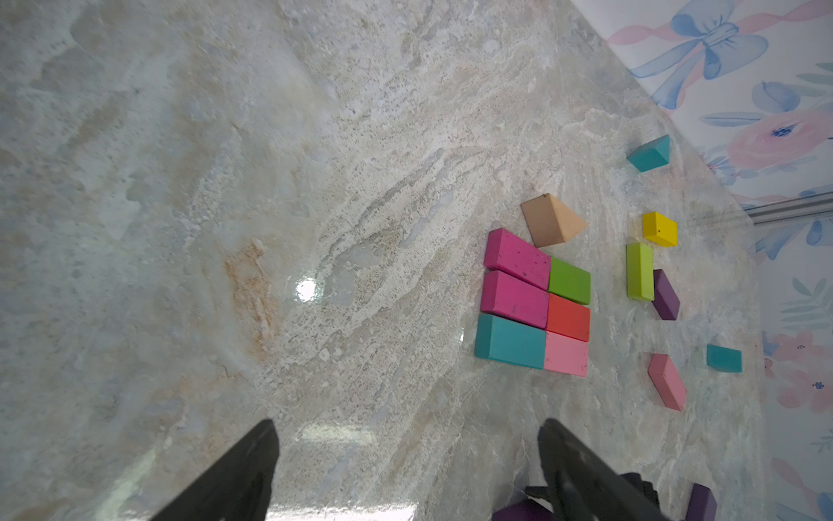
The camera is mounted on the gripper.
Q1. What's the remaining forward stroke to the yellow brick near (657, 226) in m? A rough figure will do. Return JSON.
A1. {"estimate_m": 0.28}

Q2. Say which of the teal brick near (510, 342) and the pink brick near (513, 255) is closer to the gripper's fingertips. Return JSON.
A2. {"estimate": "teal brick"}

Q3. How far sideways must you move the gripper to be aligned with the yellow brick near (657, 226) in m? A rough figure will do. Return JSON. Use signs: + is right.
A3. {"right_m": 0.31}

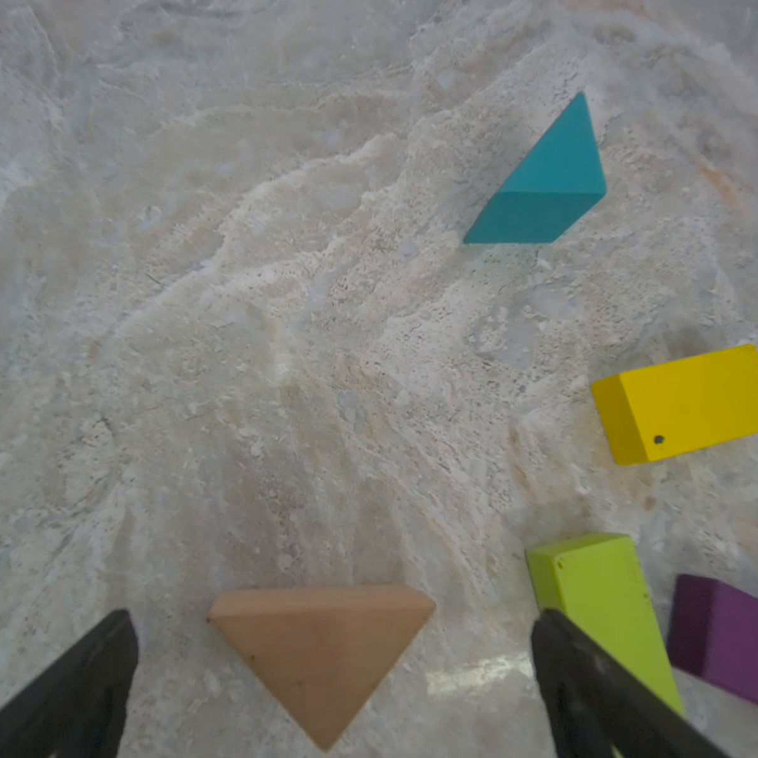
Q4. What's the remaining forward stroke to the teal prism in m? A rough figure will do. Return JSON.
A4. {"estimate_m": 0.09}

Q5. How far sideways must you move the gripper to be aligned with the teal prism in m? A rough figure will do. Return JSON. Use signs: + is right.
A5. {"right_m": 0.07}

